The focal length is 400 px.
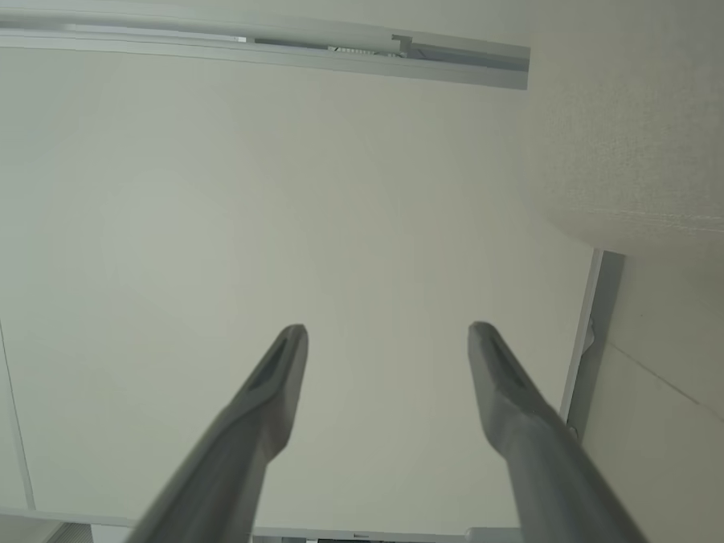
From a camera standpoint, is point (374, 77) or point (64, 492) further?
point (64, 492)

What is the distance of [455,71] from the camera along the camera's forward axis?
26.01 inches

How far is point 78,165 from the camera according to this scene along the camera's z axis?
0.695 m

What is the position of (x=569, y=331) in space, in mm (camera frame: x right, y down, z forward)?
(405, 117, 747)

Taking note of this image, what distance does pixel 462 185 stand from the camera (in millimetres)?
699

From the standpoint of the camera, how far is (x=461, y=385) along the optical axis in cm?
76.5

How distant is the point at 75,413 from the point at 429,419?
689mm

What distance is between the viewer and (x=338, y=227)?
715mm

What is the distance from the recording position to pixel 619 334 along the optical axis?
2.260ft

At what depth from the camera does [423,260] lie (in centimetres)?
72.5

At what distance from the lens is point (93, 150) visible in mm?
690

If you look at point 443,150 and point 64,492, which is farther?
point 64,492

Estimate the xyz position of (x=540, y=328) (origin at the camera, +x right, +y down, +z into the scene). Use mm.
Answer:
(346, 110, 747)

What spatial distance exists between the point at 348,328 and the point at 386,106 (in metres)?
0.407

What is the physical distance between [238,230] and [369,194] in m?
0.244

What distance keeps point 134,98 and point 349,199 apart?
399mm

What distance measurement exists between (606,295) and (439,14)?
596 millimetres

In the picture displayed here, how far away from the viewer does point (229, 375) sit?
0.766 metres

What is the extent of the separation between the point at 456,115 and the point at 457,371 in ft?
1.569

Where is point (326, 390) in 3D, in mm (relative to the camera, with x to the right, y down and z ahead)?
(-68, 232, 772)
